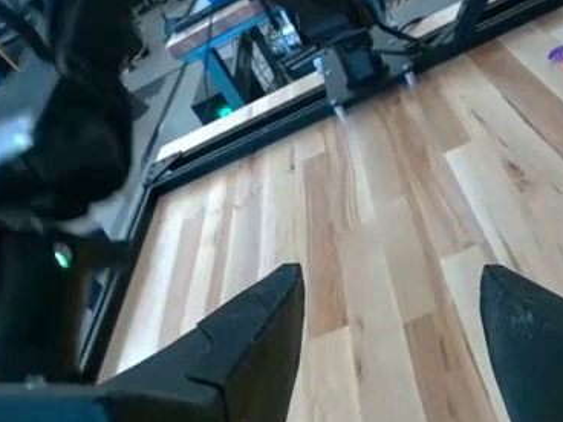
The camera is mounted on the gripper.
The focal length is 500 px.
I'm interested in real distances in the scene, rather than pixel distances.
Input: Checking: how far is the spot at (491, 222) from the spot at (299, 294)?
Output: About 14 inches, straight-line.
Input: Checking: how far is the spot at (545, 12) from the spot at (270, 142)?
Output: About 17 inches, straight-line.
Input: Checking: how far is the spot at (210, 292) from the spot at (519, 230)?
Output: About 13 inches, straight-line.
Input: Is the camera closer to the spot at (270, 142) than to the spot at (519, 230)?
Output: Nope.
